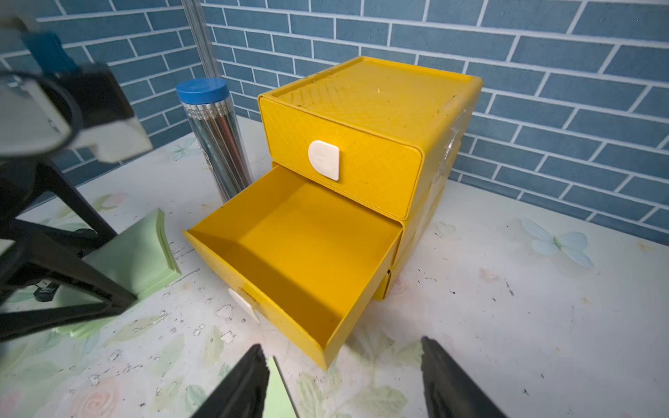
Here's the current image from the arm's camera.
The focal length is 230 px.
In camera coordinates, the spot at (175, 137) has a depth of 72 cm.
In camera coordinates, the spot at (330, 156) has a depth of 23 cm.
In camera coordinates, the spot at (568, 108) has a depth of 40 cm.
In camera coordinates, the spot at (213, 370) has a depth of 28 cm.
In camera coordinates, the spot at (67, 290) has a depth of 14 cm.
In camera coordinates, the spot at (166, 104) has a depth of 66 cm.
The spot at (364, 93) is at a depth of 27 cm.
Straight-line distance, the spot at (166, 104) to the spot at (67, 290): 70 cm.
